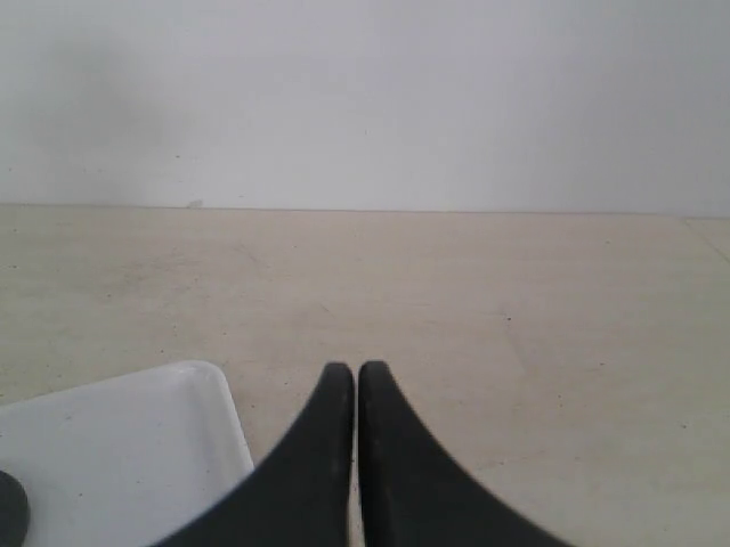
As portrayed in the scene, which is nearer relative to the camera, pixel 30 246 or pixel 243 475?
pixel 243 475

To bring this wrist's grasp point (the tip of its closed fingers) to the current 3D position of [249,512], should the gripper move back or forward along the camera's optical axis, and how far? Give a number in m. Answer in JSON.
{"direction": "back", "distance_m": 0.055}

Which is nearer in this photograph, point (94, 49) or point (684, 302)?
point (684, 302)

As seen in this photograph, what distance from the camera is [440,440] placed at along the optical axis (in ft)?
1.237

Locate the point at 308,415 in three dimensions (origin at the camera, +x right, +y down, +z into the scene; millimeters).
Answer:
(-9, 27, 91)

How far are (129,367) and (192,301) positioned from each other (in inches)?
3.83

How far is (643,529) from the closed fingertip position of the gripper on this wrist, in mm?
285

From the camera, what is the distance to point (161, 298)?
0.530 metres

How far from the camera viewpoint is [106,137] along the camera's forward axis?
0.662 meters

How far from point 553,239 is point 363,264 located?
0.742 feet

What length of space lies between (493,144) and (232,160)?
0.309 metres

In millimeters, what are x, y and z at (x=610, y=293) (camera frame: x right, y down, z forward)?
(238, 43, 544)

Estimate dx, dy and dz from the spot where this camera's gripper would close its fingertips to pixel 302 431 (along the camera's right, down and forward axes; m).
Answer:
(-0.009, -0.004, -0.034)

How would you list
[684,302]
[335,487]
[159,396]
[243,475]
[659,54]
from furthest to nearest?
[659,54] → [684,302] → [159,396] → [243,475] → [335,487]

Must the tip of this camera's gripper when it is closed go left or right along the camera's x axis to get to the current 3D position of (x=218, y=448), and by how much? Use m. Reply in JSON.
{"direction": "left", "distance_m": 0.094}

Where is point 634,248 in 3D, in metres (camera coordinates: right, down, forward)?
(0.300, 0.000, 0.626)

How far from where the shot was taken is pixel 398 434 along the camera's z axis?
0.085 m

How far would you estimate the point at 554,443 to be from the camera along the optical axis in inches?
14.81

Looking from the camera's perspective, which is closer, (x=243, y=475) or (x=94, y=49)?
(x=243, y=475)

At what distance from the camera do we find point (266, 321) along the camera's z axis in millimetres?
496

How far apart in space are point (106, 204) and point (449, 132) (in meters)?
0.433

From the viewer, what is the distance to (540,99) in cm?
62.9

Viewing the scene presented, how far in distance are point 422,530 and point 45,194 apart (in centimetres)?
76.4

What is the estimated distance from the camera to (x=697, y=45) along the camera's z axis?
595mm

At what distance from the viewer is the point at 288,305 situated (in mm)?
518

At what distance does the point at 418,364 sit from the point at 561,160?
1.153 feet

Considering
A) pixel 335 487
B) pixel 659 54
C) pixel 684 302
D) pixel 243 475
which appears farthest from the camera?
pixel 659 54
